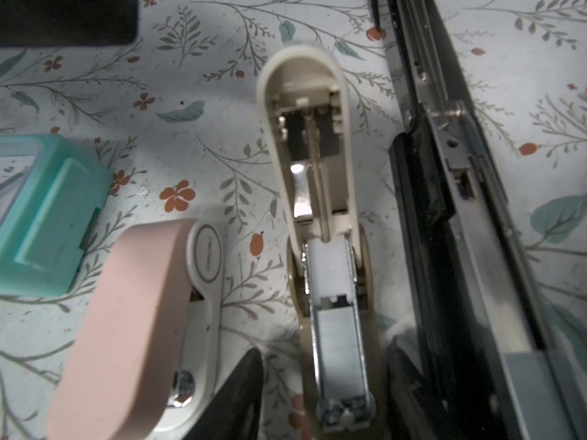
How far would my fingertips travel in a straight line to get to the small cream plastic stapler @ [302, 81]? Measure in inches. No need to be exact. Use a full sentence.
From the end effector fingertips to the small cream plastic stapler it is 3 in.

